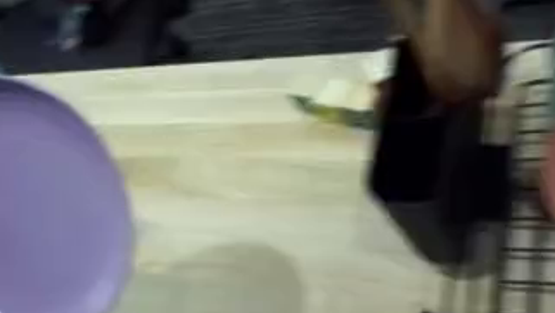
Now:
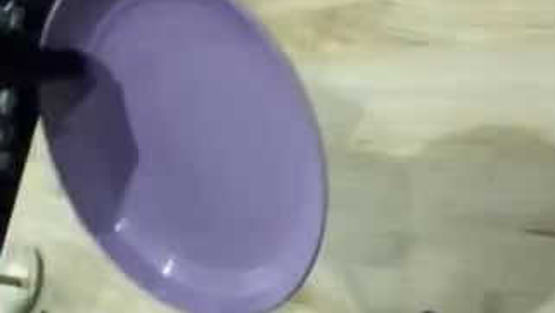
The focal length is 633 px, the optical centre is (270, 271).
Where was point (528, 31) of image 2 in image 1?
[276, 195]
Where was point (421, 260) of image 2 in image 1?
out of view
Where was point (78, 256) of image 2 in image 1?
out of view
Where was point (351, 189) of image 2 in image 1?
[136, 301]
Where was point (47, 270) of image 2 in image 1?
out of view
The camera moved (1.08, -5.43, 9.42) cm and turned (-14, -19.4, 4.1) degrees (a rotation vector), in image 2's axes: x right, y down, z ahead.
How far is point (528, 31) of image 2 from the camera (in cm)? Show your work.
Match in image 1: (276, 195)
Lens distortion: small
Corrected for the turn = (276, 195) rotated by (14, 19.4, -4.1) degrees = (496, 9)
Disparity in x = 496 − 528 = -32 px
Pixels from centre = 496 − 270 = 226 px
Depth = (focal length × move right − pixels from centre × move ahead) / disparity = (633 × 1.08 − 226 × 9.42) / (-32) = (683.64 − 2128.92) / (-32) = -1445.28 / (-32) = 45.2 cm
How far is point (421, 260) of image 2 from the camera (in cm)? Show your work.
Match in image 1: out of view, so can't triangulate
Depth by eye ≈ 47.5 cm
